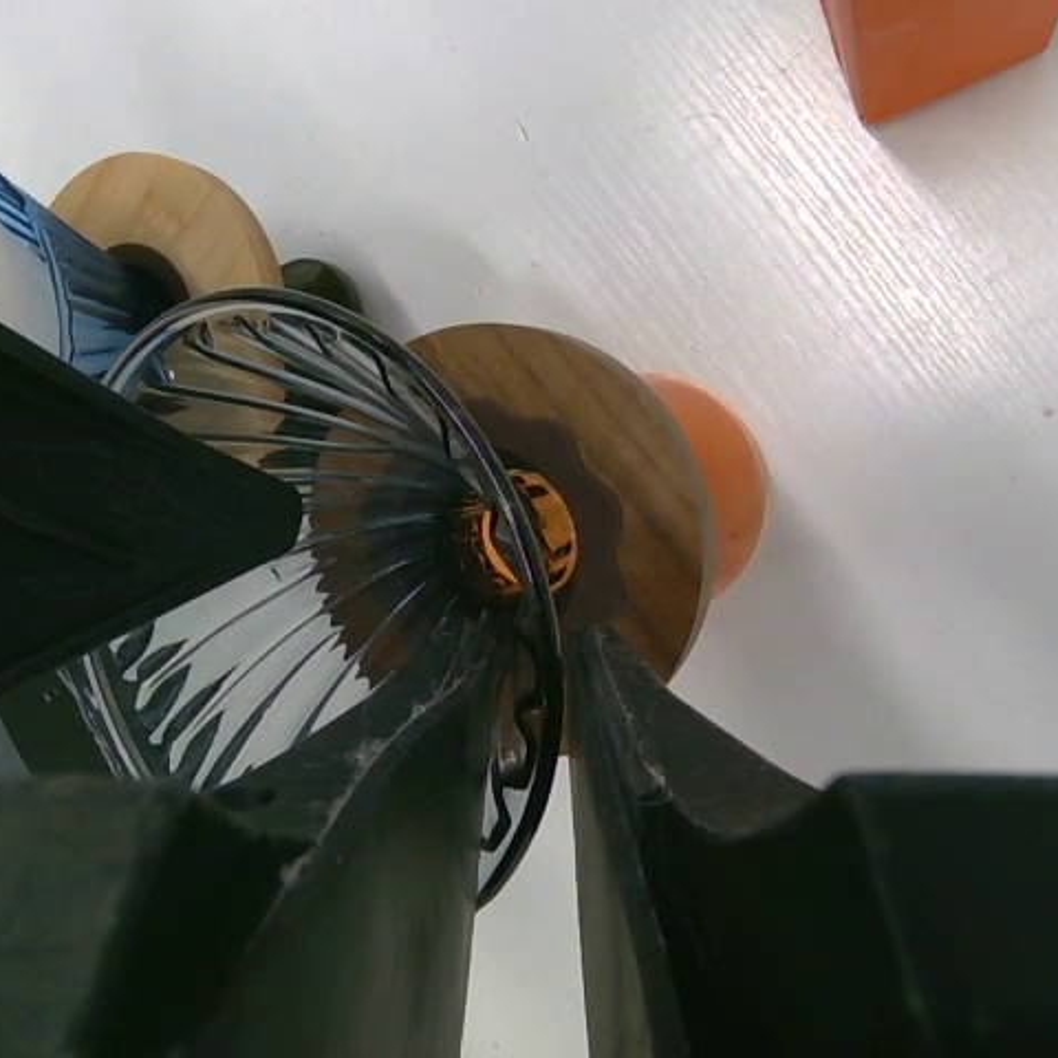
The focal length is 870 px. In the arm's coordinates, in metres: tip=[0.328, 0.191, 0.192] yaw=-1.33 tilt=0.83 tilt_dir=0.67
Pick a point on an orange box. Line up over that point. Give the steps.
Orange box: pixel (909, 54)
Spot straight below the gripper: (545, 621)
Error right in the image ~ 0.050 m
Error up in the image ~ 0.134 m
Image right, in the arm's axes = (cos(yaw), sin(yaw)) = (cos(-1.33), sin(-1.33)) = (0.238, -0.971)
Image up, in the arm's axes = (-sin(yaw), cos(yaw)) = (0.971, 0.238)
Move = error right * image right + error up * image up = 0.050 * (0.238, -0.971) + 0.134 * (0.971, 0.238) = (0.142, -0.017) m
Goal = tip + move = (0.328, 0.191) + (0.142, -0.017) = (0.470, 0.174) m
Length of the move = sqrt(0.142**2 + (-0.017)**2) = 0.143 m
Lined up already (within 0.02 m)? 0.143 >= 0.02, so no
